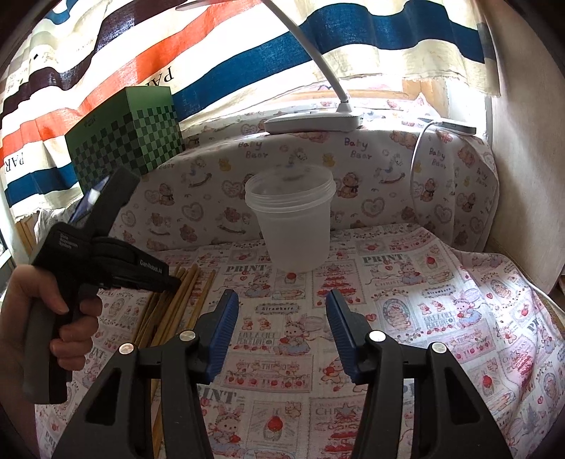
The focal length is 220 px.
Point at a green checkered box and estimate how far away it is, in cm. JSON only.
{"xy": [134, 129], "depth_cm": 20.9}
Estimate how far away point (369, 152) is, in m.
0.246
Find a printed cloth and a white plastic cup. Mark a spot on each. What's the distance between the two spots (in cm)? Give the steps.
Printed cloth: pixel (283, 399), depth ~ 12.9 cm
White plastic cup: pixel (289, 198), depth ~ 19.2 cm
Difference across the image ~ 15.5 cm
Depth difference = 19.2 - 12.9 = 6.3 cm
Total distance = sqrt(difference across the image**2 + depth difference**2) = sqrt(15.5**2 + 6.3**2) = 16.7 cm
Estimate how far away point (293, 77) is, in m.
0.282
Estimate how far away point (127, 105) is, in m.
0.187
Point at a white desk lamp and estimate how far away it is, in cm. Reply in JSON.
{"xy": [342, 120], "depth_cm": 22.2}
